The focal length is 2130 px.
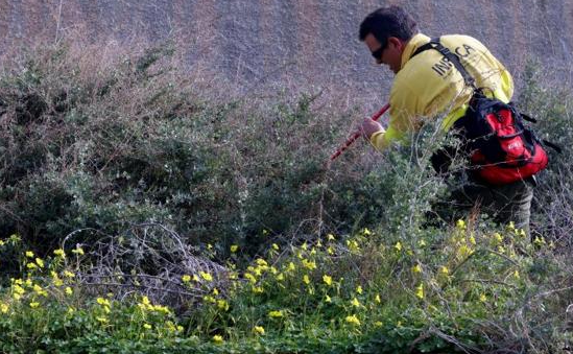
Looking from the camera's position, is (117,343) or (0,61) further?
(0,61)

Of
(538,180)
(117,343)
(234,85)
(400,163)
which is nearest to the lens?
(117,343)

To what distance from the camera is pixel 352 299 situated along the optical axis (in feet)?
34.9

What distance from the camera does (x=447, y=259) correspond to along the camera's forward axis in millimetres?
11117

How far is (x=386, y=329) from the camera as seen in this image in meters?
9.81

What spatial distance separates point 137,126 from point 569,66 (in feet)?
25.4

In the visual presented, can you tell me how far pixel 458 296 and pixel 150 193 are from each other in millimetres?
3245

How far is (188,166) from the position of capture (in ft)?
44.8

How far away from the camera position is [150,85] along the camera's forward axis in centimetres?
1508

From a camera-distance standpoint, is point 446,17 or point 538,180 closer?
point 538,180

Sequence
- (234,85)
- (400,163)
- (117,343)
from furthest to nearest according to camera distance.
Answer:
(234,85), (400,163), (117,343)

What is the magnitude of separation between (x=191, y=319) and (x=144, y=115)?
394 centimetres

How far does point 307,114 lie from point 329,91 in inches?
90.4

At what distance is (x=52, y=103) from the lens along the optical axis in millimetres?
14509

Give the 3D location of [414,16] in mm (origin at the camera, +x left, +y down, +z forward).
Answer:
(-1227, -1537, 20385)

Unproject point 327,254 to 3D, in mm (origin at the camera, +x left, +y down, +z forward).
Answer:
(-217, 412, 11384)

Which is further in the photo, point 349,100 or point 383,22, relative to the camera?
point 349,100

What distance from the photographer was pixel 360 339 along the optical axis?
32.2ft

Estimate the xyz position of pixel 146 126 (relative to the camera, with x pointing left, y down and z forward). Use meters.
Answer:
(0.93, -0.33, 14.16)

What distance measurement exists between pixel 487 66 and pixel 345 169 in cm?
121

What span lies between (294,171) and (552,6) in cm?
880

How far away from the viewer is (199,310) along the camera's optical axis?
1063 cm

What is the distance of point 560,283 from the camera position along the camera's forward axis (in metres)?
9.57
